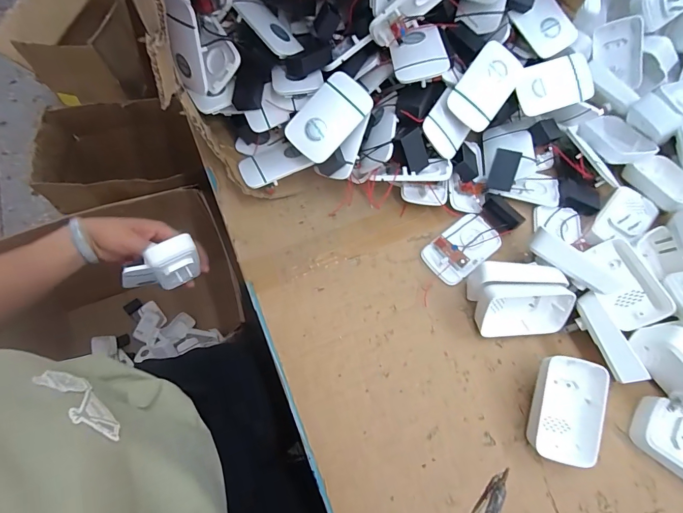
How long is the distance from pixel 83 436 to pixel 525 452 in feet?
1.247

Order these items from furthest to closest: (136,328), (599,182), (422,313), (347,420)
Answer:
(136,328) → (599,182) → (422,313) → (347,420)

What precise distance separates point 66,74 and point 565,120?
4.733ft

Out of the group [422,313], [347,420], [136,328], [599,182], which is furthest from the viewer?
[136,328]

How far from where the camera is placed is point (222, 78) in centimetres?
40.5

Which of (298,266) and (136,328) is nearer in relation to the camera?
(298,266)

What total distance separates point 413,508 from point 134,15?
5.428 feet

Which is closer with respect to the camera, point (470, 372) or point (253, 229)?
point (470, 372)

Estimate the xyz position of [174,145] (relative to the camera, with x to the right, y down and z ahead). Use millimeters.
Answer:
(-542, -361, 1163)

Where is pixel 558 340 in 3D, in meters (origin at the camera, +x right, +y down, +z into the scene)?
(0.246, 0.095, 0.406)

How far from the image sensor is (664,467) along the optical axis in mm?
353

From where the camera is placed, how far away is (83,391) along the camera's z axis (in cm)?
25.7

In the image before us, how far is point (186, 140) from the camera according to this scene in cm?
115.9

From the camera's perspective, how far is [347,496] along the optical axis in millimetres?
335

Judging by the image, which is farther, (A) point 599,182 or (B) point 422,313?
(A) point 599,182

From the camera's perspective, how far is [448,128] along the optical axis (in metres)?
0.437

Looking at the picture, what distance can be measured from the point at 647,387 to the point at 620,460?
3.24 inches

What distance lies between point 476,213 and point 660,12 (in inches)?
14.99

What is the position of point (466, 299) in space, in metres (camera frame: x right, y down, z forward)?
(0.146, 0.050, 0.418)

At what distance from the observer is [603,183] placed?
0.466 m

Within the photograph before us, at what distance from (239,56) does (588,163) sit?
1.481 feet

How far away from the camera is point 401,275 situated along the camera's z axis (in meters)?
0.430

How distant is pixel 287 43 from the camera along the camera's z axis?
0.406m
